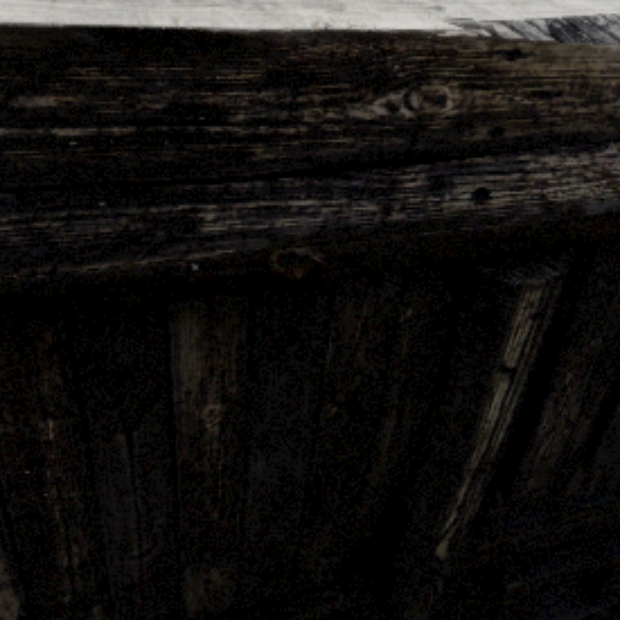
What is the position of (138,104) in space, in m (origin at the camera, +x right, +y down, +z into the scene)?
(-0.36, -0.46, 1.64)

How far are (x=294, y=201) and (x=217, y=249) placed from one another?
221 mm

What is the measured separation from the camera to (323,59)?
1.65 meters

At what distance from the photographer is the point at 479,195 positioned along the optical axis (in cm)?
203

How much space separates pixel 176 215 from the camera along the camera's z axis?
1857 millimetres

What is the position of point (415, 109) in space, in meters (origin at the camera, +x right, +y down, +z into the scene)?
(0.27, -0.53, 1.82)

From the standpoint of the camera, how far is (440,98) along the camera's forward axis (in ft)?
5.93

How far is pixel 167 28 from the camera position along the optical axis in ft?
4.98

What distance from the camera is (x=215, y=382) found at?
8.01 ft

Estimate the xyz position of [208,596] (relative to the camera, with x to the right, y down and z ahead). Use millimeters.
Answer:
(-372, 1161, 3555)

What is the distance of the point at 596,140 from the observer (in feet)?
6.80

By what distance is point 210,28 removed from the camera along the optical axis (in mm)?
1534

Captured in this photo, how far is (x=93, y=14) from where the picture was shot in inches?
59.5

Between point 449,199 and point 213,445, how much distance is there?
1.21 m
